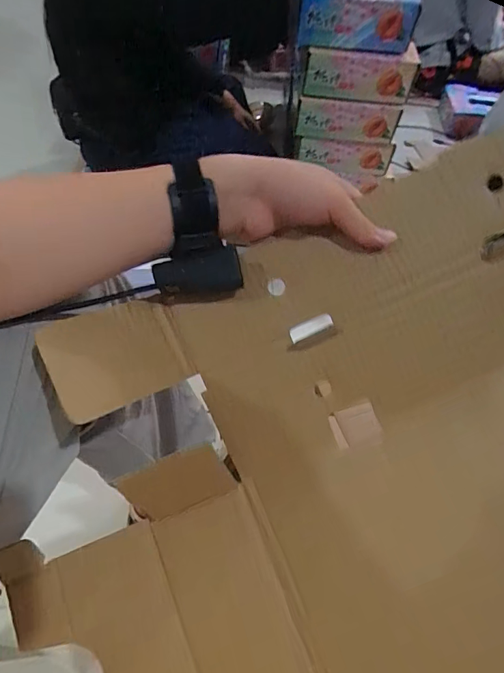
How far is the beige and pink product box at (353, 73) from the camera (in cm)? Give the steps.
Edge pixels: (304, 73), (416, 73)
Real size ≈ 26.5 cm
Apparent size = 416 - 304 = 112 px
Focal length ≈ 430 px
Distance = focal length * real size / apparent size = 430 * 26.5 / 112 = 101.7 cm
